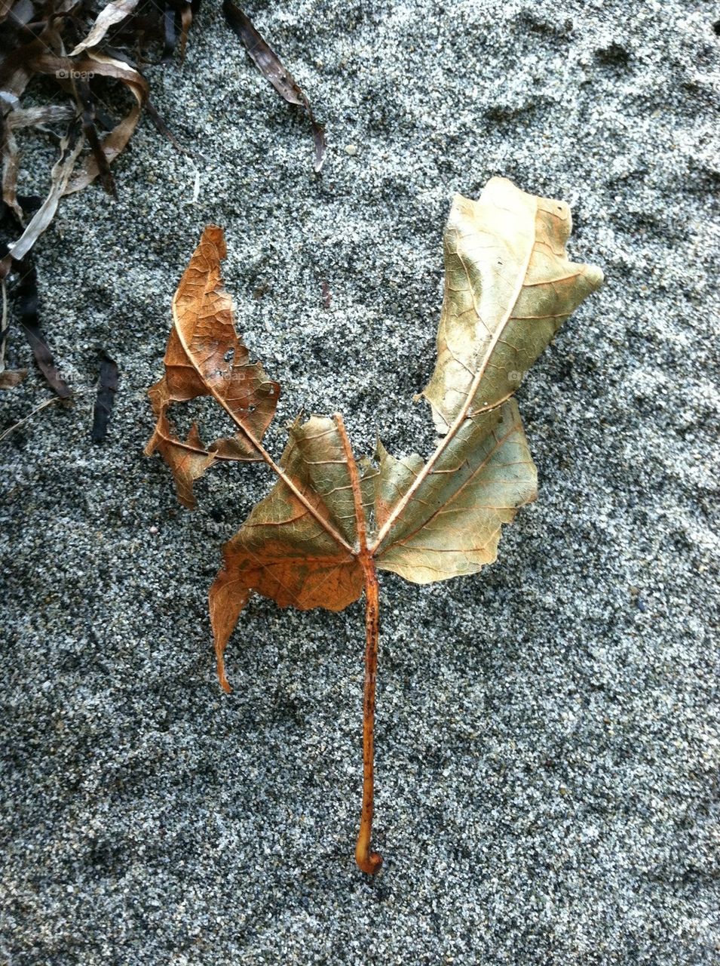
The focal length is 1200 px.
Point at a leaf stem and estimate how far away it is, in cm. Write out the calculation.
Position in the image: (369, 664)
Opposite edges: (338, 416), (374, 872)
Span in pixels = sqrt((374 - 338)^2 + (872 - 416)^2) = 457 px
Physical span: about 10.2 cm
Depth = focal length * physical span / span in pixels = 1200 * 10.2 / 457 = 26.8 cm
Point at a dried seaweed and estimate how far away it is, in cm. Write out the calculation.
Position in the image: (34, 326)
Opposite edges: (19, 263), (61, 398)
Span in pixels = sqrt((61 - 19)^2 + (398 - 263)^2) = 141 px
Physical span: about 3.4 cm
Depth = focal length * physical span / span in pixels = 1200 * 3.4 / 141 = 28.9 cm
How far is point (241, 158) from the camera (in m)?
0.29
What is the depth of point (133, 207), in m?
0.29
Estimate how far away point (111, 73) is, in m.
0.29
